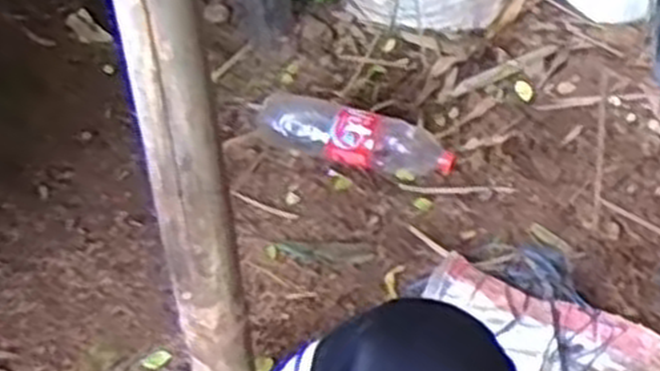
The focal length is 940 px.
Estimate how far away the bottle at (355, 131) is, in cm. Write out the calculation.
Endpoints: (254, 114), (455, 163)
Actual size ≈ 33.0 cm
Size in pixels = √((455 - 254)² + (163 - 114)²) = 207 px
Distance = focal length × actual size / size in pixels = 940 × 33.0 / 207 = 149.9 cm
